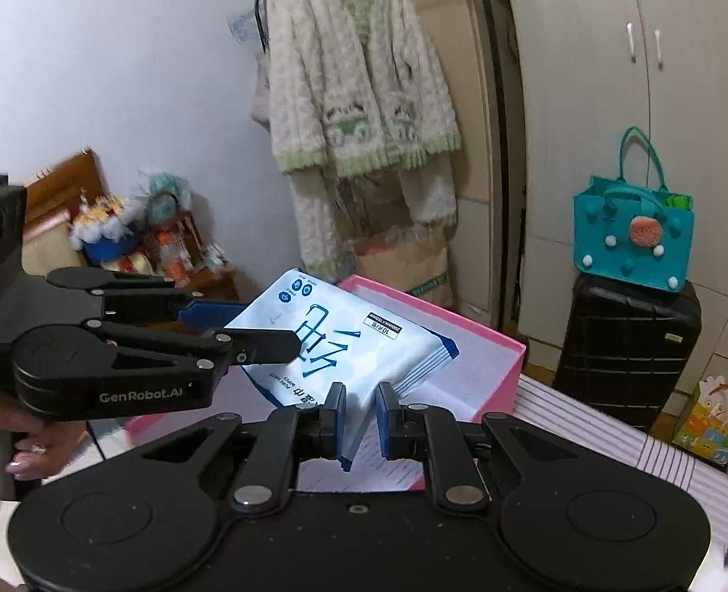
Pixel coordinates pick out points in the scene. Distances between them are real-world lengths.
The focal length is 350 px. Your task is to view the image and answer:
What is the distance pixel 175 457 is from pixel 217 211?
4.740 feet

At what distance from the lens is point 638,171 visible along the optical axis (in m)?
0.665

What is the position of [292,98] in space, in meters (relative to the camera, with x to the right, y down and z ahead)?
(-0.172, -0.488, 0.776)

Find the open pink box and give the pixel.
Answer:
[501,362]

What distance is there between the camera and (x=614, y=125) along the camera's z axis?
0.654 m

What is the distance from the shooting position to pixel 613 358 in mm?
721

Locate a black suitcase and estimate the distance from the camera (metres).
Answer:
(626, 353), 0.689 metres

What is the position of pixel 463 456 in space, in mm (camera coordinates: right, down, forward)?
(21, 33, 68)

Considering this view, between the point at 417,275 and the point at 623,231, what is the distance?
68.5 cm

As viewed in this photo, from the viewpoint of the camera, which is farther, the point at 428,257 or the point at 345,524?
the point at 428,257

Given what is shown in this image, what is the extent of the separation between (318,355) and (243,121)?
1.410m

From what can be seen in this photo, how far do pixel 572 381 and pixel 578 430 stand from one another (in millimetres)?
646

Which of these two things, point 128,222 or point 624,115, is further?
point 128,222

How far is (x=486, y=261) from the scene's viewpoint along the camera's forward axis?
128.0 centimetres

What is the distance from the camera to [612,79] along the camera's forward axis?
59.3cm

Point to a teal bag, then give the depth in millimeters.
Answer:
[632,237], 604 millimeters

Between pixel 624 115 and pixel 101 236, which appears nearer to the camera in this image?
pixel 624 115

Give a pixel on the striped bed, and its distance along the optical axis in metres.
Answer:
[603, 439], 0.281 metres

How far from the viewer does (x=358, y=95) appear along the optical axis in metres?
0.843

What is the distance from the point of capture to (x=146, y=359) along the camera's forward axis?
0.111 meters

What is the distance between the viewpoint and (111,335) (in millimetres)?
117
